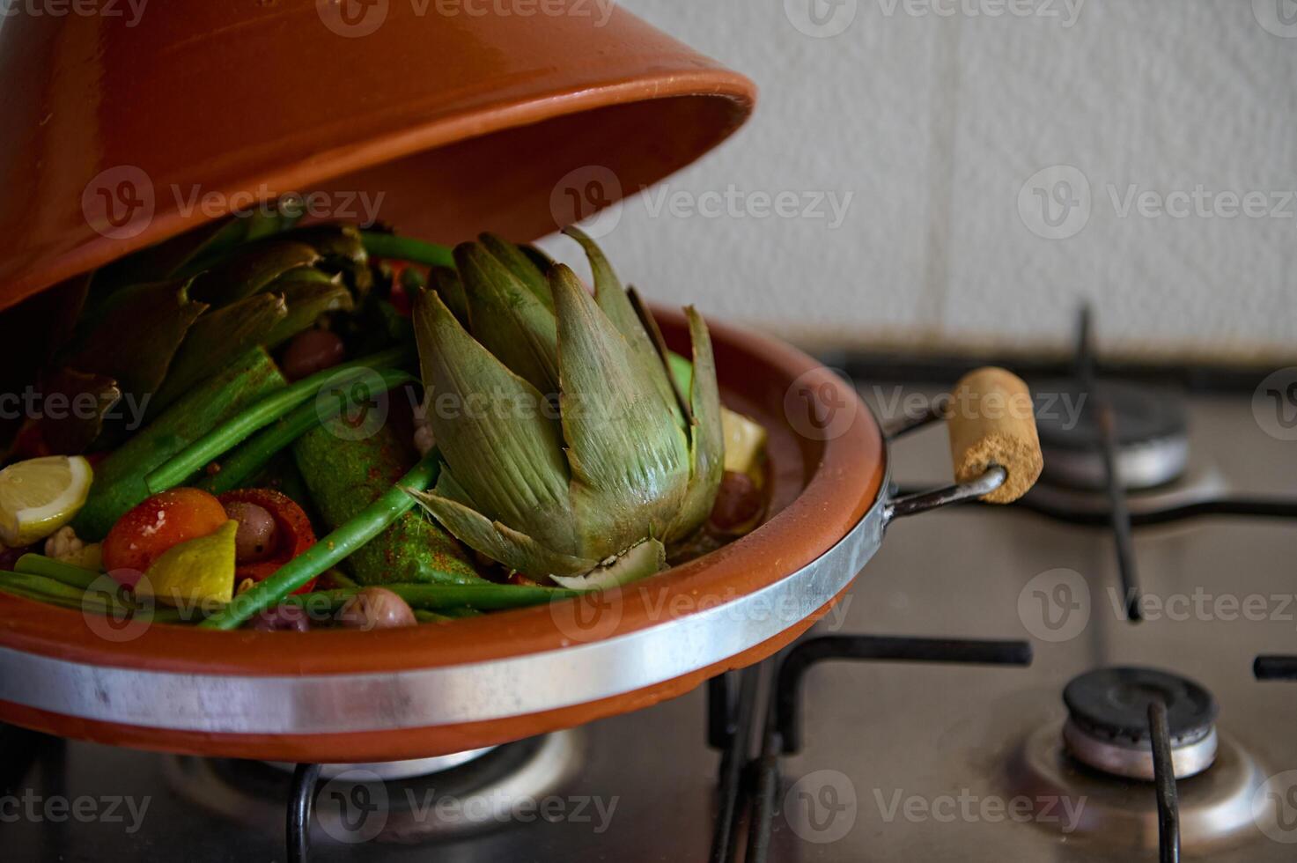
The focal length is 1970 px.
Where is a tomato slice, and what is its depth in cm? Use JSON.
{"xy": [284, 528], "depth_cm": 57.7}
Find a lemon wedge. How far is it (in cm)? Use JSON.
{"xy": [195, 570], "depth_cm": 52.7}
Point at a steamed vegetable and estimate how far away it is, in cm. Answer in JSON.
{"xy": [576, 446], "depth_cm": 55.4}
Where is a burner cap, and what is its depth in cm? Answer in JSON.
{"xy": [1134, 431], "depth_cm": 78.1}
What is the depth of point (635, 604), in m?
0.503
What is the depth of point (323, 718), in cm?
48.4
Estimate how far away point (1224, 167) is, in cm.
87.0
